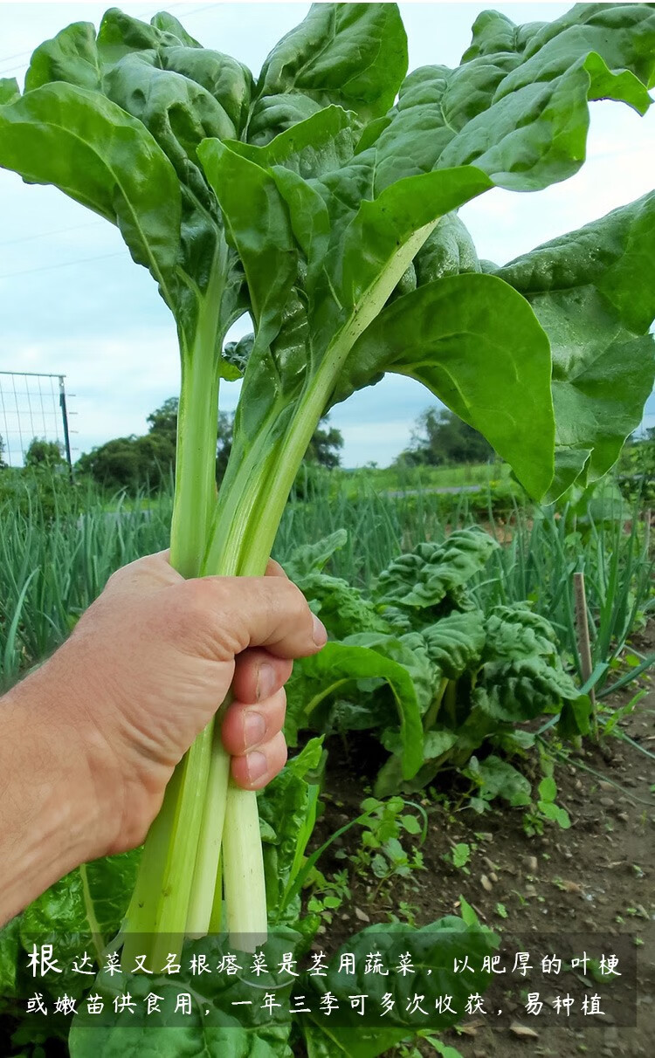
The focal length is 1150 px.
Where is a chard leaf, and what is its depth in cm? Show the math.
Location: (471, 364)
Opposite edges: (393, 303), (554, 432)
Size in the image = sqrt((554 - 393)**2 + (432 - 303)**2) = 206 px
Real size ~ 9.0 cm
Depth = focal length * real size / size in the image = 1150 * 9.0 / 206 = 50.2 cm
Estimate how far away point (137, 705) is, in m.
0.50
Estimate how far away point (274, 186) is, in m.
0.49
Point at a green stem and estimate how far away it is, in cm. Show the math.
Location: (253, 549)
Opposite edges: (231, 941), (417, 232)
Size in the image = sqrt((417 - 231)**2 + (941 - 232)**2) = 733 px
Real size ~ 33.8 cm
Depth = focal length * real size / size in the image = 1150 * 33.8 / 733 = 53.0 cm
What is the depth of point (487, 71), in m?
0.51
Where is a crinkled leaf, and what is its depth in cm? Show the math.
Location: (255, 233)
Opposite edges: (217, 140), (276, 334)
Size in the image = sqrt((276 - 217)**2 + (334 - 140)**2) = 203 px
Real size ~ 9.0 cm
Depth = focal length * real size / size in the image = 1150 * 9.0 / 203 = 51.0 cm
